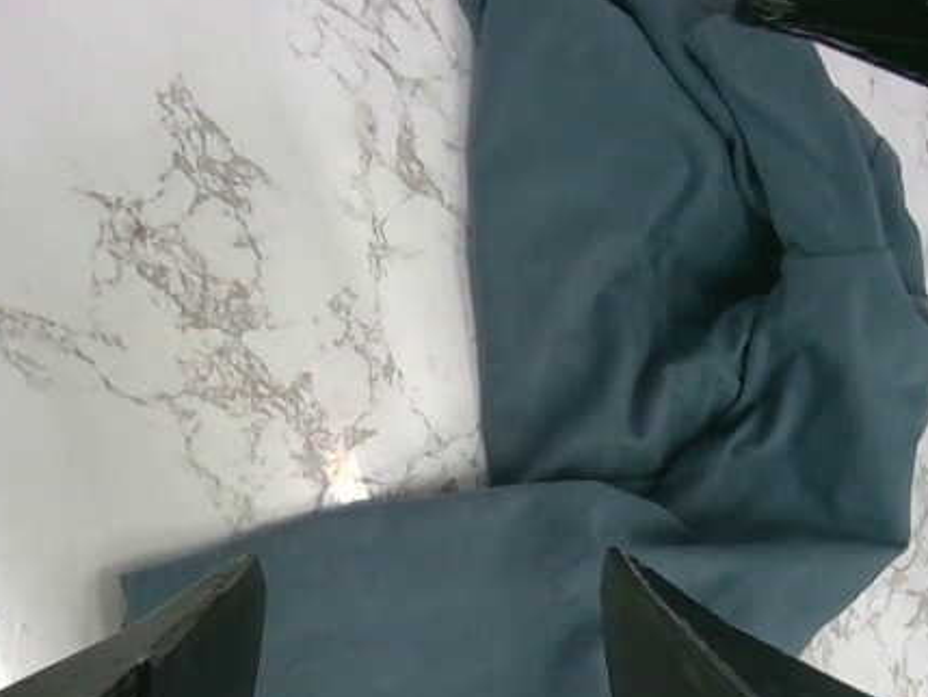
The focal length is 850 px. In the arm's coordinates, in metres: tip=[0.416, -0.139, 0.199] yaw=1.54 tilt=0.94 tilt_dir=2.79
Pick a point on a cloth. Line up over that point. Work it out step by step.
Cloth: at (710, 336)
Spot straight below the gripper: (241, 521)
Offset right in the picture ~ 0.191 m
Offset up in the picture ~ 0.075 m
Picture right, in the arm's axes = (cos(yaw), sin(yaw)) = (cos(1.54), sin(1.54)) = (0.031, 1.000)
Picture up, in the arm's axes = (-sin(yaw), cos(yaw)) = (-1.000, 0.031)
Move = offset right * picture right + offset up * picture up = 0.191 * (0.031, 1.000) + 0.075 * (-1.000, 0.031) = (-0.069, 0.193) m
Goal = tip + move = (0.416, -0.139) + (-0.069, 0.193) = (0.347, 0.054) m
Distance to move = sqrt((-0.069)**2 + 0.193**2) = 0.205 m
Lined up before the move (within 0.02 m)? 0.205 >= 0.02, so no
